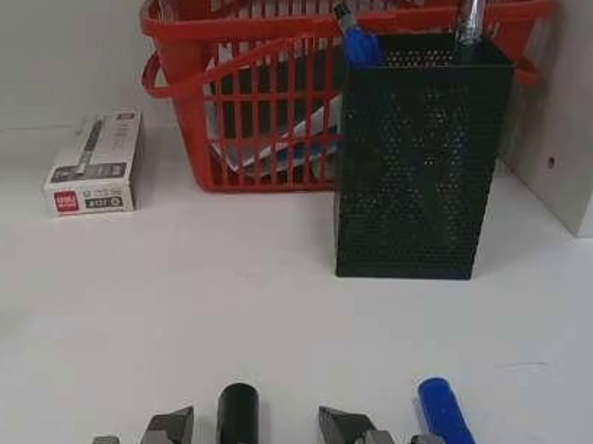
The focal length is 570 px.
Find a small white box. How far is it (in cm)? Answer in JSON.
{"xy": [95, 165], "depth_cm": 39.9}
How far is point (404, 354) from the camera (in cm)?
25.9
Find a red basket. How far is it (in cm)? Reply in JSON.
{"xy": [252, 61], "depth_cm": 32.2}
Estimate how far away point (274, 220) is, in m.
0.366
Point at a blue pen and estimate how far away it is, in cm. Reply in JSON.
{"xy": [442, 415], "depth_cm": 21.0}
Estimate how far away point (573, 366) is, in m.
0.246
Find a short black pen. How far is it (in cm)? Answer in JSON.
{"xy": [238, 421], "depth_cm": 20.9}
